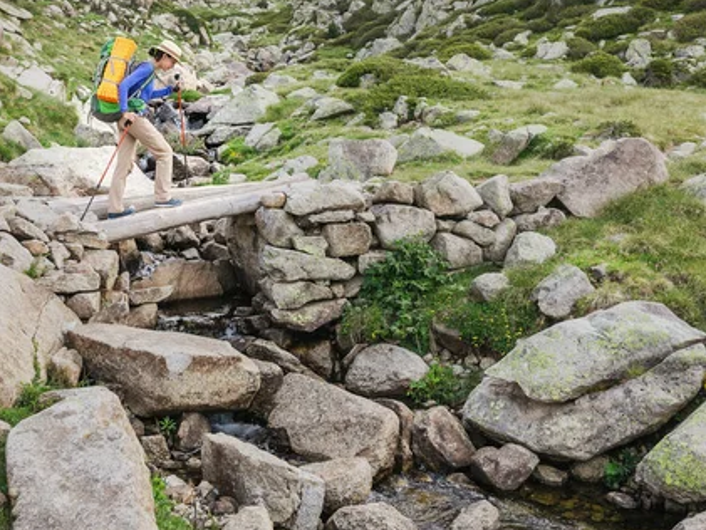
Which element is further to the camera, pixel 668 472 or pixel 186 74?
pixel 186 74

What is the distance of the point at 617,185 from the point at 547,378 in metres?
7.23

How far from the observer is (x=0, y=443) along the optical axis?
29.3ft

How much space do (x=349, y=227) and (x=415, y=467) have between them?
6160 mm

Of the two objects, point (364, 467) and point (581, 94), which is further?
point (581, 94)

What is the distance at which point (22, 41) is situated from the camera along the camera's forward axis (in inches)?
1309

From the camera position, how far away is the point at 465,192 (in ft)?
55.1

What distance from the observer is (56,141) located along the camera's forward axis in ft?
85.0

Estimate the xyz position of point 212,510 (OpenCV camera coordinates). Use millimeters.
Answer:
(-2061, 3579, 10053)

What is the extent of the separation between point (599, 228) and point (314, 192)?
6700 mm

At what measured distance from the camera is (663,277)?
14.3 m

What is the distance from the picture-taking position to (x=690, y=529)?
9.97 meters

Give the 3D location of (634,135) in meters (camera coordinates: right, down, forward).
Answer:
(8.44, -3.93, 21.36)

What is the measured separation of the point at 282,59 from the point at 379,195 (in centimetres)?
5741

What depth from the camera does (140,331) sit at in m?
13.2

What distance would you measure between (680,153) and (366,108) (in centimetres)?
1232

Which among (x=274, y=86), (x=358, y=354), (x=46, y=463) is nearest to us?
(x=46, y=463)

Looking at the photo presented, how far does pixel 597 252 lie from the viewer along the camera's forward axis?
15552mm

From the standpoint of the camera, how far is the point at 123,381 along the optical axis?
1211 cm

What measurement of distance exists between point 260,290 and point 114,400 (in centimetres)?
809

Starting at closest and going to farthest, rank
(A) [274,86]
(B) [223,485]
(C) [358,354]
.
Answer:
1. (B) [223,485]
2. (C) [358,354]
3. (A) [274,86]

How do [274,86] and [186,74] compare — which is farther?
[274,86]

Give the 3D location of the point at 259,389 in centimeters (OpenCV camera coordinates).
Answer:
(-182, 241, 1331)
